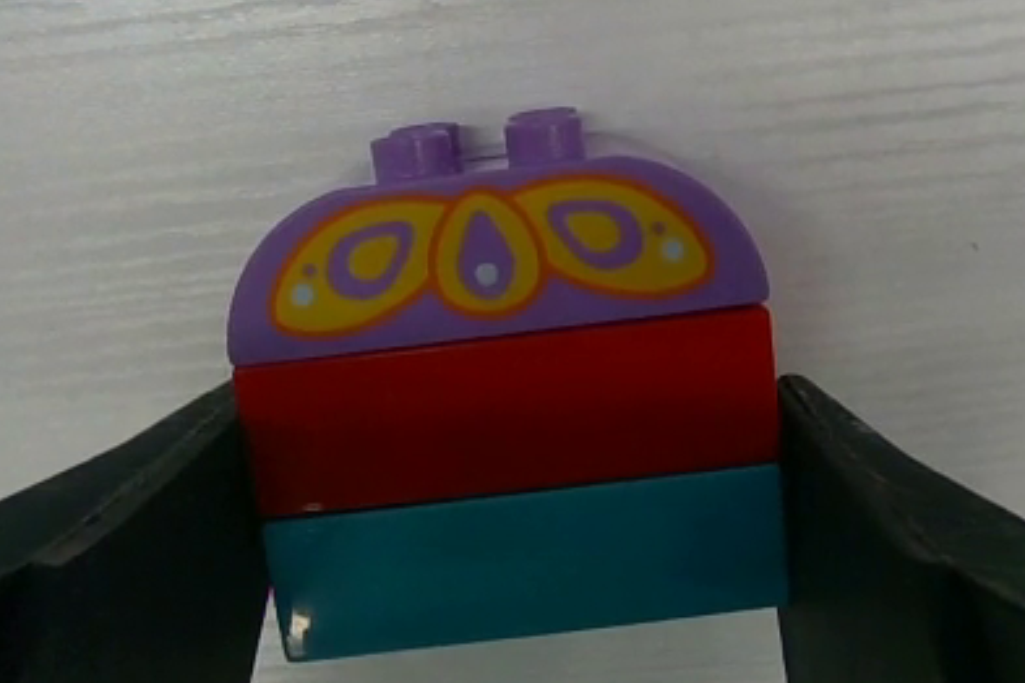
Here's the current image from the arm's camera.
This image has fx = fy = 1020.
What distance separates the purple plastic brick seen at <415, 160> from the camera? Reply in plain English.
The camera sees the purple plastic brick seen at <415, 160> at a depth of 12.9cm.
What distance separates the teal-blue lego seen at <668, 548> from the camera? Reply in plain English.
The camera sees the teal-blue lego seen at <668, 548> at a depth of 12.1cm.
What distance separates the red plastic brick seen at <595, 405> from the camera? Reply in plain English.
The camera sees the red plastic brick seen at <595, 405> at a depth of 11.7cm.
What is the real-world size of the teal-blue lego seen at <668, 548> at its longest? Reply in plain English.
Tip to tip, the teal-blue lego seen at <668, 548> measures about 6.1cm.
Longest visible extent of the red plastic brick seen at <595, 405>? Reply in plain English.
Measured along its longest side, the red plastic brick seen at <595, 405> is about 6.1cm.
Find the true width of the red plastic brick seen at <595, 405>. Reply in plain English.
The width of the red plastic brick seen at <595, 405> is 1.8cm.
